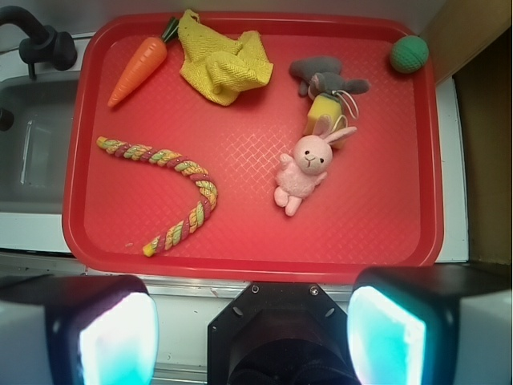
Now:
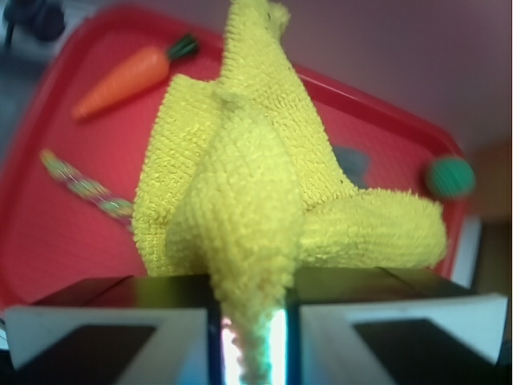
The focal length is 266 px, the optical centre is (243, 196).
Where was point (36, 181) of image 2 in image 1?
[97, 161]
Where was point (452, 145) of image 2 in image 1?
[405, 30]
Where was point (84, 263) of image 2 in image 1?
[151, 207]
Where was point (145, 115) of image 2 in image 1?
[160, 88]
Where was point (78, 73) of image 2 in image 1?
[101, 76]
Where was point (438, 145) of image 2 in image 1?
[393, 34]
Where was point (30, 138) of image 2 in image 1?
[82, 131]
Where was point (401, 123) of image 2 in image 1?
[357, 27]
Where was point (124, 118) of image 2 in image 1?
[146, 95]
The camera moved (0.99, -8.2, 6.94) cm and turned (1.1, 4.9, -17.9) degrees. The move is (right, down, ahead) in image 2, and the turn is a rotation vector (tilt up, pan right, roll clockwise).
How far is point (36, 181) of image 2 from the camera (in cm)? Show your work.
Match in image 1: (97, 161)
Lens distortion: too large to triangulate
Depth by eye ≈ 24.0 cm
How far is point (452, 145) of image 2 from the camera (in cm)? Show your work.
Match in image 1: (405, 30)
Lens distortion: too large to triangulate
Depth by eye ≈ 26.7 cm
